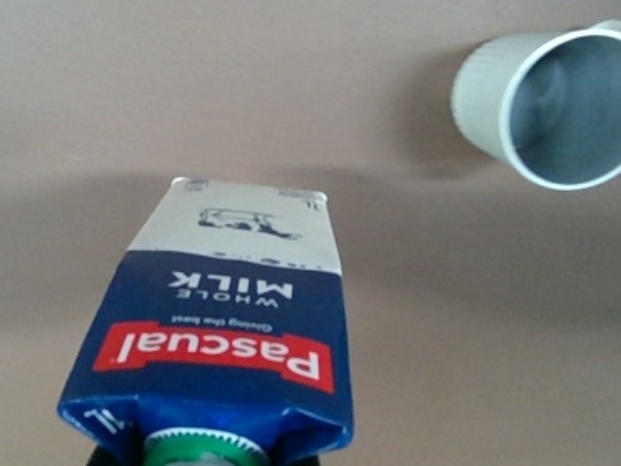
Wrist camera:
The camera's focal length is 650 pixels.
**Looking at this photo, is the point at (219, 202) or the point at (406, 410) farther from where the picture was taken? Format: JSON**
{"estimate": "point at (406, 410)"}

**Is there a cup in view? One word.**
Yes

**depth check: the point at (501, 373) beyond the milk located at (216, 328)? Format: JSON**
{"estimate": true}

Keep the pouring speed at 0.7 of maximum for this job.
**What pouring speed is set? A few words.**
0.7 of maximum

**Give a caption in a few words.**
Milk carton near a pale cup

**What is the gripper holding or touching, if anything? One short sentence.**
It seems to be holding a carton of Pascual whole milk.

